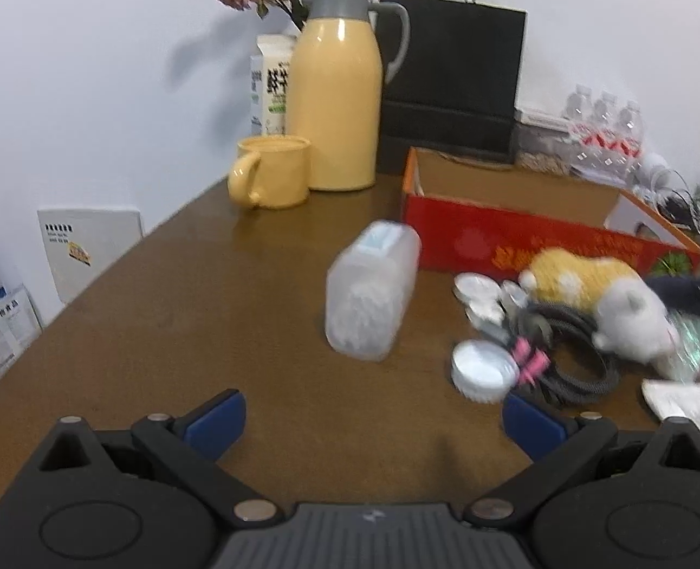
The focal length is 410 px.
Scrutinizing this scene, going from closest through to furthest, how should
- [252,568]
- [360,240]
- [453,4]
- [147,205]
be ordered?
[252,568] < [360,240] < [453,4] < [147,205]

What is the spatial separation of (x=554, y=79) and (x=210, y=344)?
0.782 meters

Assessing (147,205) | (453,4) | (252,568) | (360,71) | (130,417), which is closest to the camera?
(252,568)

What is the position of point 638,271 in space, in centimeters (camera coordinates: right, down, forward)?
(28.5, -1.4, 32.8)

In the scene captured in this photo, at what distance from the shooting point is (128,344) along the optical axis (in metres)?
0.258

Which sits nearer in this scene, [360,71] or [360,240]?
[360,240]

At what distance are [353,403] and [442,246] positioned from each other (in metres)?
0.185

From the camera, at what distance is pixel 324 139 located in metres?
0.529

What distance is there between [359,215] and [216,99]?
51.2 cm

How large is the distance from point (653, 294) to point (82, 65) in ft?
3.822

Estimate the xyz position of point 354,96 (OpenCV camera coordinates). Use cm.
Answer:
(0.3, -25.5, 51.0)

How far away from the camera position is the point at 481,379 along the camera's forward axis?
225mm

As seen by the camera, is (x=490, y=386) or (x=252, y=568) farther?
(x=490, y=386)

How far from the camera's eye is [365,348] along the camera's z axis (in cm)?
25.1

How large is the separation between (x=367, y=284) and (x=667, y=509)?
0.649 ft

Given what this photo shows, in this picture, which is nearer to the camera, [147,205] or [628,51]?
[628,51]

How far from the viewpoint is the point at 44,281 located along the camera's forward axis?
1072 millimetres

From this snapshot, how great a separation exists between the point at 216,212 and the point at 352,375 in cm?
32.3

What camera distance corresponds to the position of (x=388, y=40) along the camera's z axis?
23.31 inches

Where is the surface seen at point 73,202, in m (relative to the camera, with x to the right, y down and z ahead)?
(-0.775, -0.229, 0.922)

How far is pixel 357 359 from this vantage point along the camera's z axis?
261 mm

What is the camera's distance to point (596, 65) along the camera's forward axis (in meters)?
0.624

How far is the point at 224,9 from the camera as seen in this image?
26.30 inches
